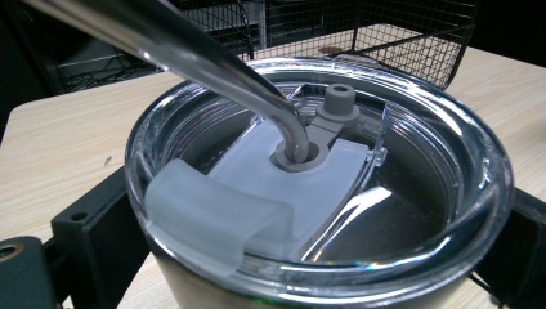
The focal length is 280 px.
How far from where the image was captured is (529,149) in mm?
324

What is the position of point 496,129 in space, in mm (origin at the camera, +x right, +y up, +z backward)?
(291, 32, -357)

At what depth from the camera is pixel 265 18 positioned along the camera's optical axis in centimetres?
202.9

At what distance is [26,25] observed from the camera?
128.1 cm

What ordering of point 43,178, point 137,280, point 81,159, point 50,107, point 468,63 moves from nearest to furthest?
point 137,280, point 43,178, point 81,159, point 50,107, point 468,63

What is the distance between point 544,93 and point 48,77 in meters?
1.813

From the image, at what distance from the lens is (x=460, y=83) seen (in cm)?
46.1

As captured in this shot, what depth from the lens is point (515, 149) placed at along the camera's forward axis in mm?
324

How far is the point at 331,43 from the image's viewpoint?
2.054ft

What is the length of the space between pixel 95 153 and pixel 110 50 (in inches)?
82.58

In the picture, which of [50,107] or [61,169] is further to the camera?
[50,107]

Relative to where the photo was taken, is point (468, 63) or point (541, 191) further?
point (468, 63)

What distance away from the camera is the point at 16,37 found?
3.892 ft

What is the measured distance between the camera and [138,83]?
1.556 feet

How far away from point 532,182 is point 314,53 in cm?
41.4

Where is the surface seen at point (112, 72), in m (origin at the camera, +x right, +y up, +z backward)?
(-1.162, 0.594, -2.025)

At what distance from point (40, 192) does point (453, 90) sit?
564 mm

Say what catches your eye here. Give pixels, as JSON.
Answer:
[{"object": "clear lid", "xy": [322, 187]}, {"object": "metal straw", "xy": [195, 58]}]
